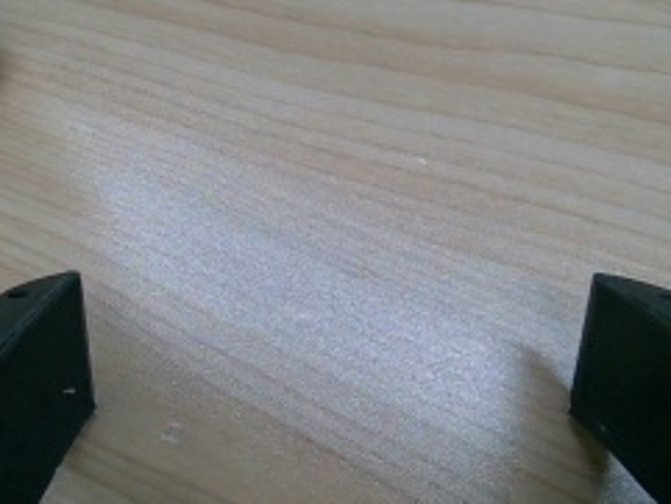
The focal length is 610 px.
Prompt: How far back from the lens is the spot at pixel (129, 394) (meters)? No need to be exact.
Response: 0.10 m

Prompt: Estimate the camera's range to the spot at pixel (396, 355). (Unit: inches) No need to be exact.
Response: 4 in

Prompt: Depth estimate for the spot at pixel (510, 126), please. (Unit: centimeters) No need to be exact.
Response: 14 cm

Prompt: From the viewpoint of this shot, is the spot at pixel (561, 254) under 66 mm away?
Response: No

